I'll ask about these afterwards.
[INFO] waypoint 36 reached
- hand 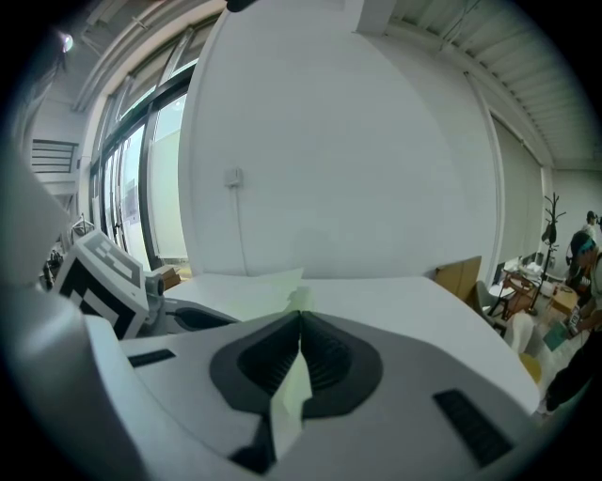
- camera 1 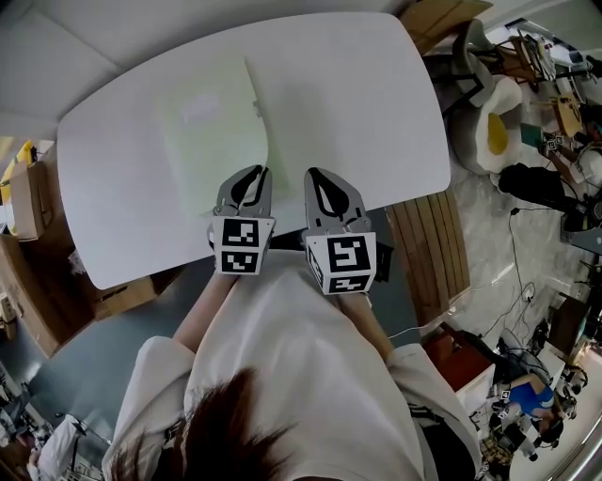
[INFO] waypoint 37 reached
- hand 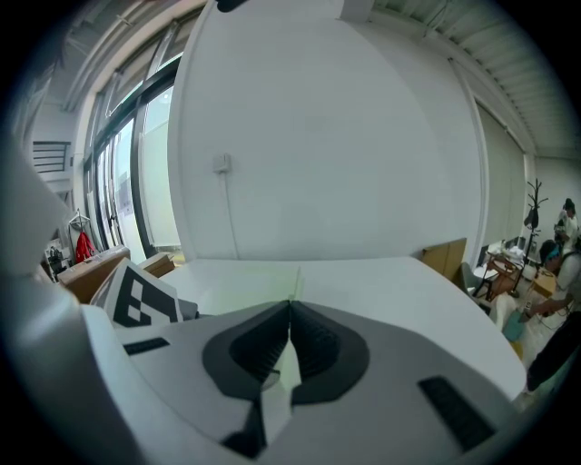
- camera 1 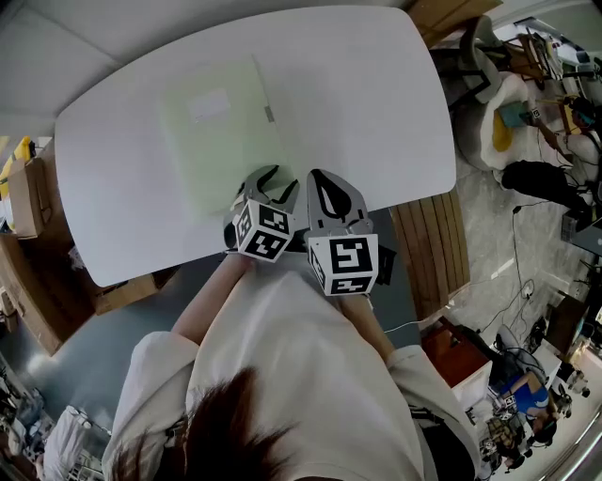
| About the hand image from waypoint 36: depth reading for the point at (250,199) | 63.4 cm |
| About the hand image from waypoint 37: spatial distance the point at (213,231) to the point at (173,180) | 38.3 cm |
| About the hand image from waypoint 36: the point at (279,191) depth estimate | 61.8 cm |
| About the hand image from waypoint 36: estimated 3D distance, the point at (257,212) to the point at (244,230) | 10.9 cm |
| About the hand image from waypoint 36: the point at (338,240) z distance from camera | 63.9 cm |
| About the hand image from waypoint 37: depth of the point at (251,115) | 52.4 cm |
